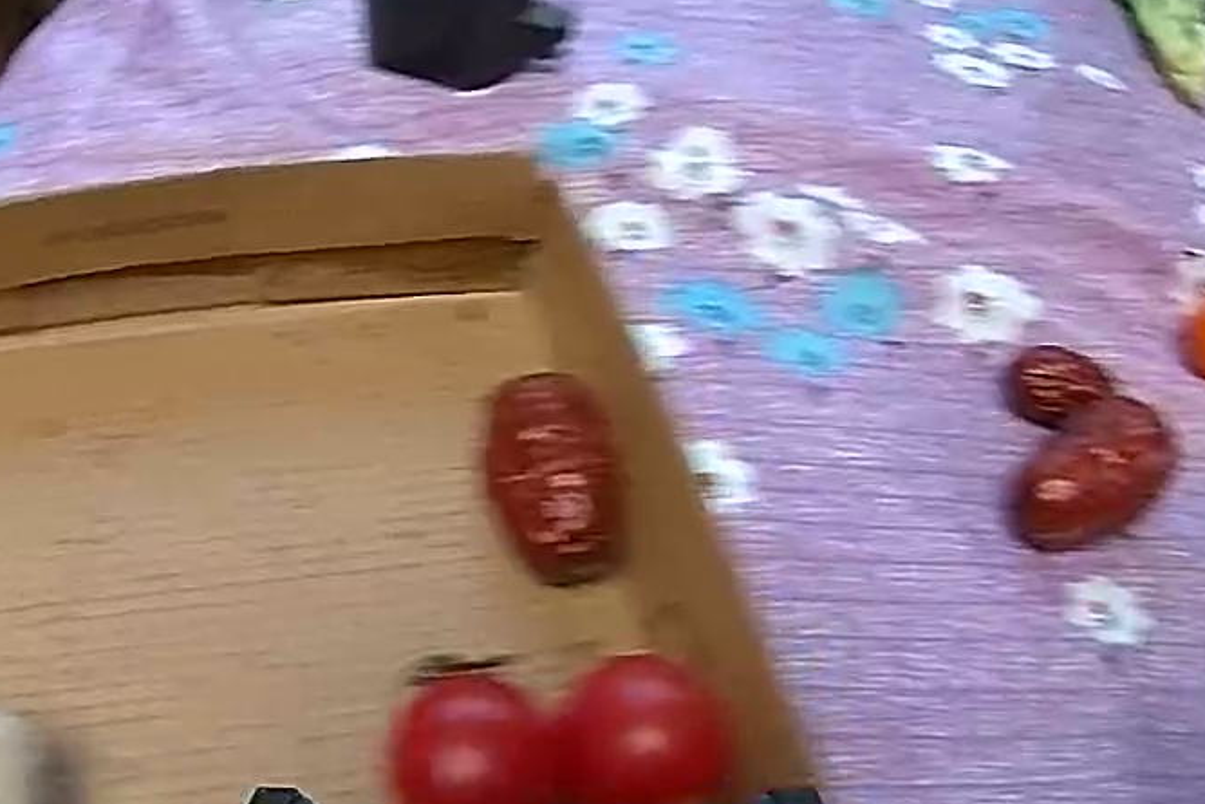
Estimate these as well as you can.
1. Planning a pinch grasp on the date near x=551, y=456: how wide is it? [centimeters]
Approximately 2.6 centimeters
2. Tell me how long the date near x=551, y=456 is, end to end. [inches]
Approximately 1.7 inches
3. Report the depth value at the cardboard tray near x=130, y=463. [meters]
Approximately 0.232 meters
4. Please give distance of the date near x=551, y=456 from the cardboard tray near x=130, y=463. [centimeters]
Approximately 9.2 centimeters
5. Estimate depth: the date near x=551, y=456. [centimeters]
Approximately 22.1 centimeters
